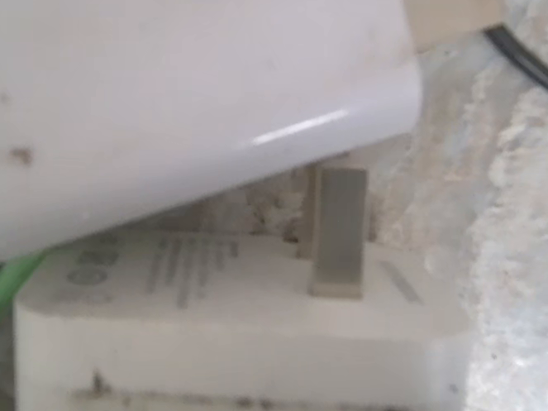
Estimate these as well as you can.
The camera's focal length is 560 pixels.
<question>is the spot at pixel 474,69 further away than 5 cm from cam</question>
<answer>yes</answer>
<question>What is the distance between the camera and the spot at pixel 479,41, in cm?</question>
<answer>Estimated at 8.8 cm.</answer>
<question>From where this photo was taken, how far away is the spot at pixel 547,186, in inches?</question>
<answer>I'd say 3.8 in.</answer>
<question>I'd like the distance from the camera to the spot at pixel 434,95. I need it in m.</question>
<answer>Looks like 0.089 m.</answer>
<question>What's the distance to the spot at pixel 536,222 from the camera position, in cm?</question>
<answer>About 9.7 cm.</answer>
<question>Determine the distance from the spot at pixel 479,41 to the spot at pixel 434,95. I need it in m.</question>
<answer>They're about 0.010 m apart.</answer>
